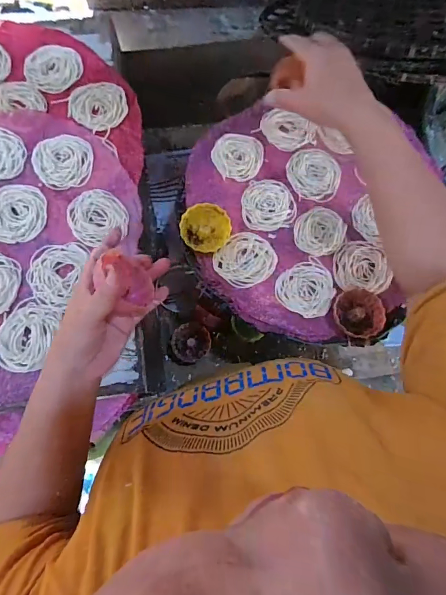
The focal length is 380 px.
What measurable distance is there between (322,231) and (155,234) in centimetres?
34.1

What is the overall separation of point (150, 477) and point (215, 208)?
0.312 m

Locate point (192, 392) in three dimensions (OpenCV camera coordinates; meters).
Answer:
(-0.031, 0.097, 0.383)

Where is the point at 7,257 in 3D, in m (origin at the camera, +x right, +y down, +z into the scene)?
(-0.248, -0.046, 0.433)

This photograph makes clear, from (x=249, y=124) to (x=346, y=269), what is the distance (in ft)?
0.810

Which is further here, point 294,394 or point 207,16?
point 207,16

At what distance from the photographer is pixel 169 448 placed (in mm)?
313

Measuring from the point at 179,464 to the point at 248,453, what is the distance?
5.5 centimetres

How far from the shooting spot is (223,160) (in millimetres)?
505

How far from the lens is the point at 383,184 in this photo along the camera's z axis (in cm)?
37.3

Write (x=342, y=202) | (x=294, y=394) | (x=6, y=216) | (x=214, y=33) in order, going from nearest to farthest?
(x=294, y=394), (x=6, y=216), (x=342, y=202), (x=214, y=33)

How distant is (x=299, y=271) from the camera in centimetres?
47.4

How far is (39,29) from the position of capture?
516 mm

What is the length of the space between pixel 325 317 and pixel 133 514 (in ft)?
0.995

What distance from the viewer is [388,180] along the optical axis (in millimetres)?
369

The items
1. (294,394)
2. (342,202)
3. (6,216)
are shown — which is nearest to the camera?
(294,394)

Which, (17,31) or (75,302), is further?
(17,31)

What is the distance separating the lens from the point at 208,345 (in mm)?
623

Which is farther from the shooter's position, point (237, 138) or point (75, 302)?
point (237, 138)

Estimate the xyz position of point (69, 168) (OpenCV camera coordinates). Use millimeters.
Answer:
(-190, -160, 464)

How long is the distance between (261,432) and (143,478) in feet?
0.322

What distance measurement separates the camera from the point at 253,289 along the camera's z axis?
0.467m

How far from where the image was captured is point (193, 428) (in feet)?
1.085
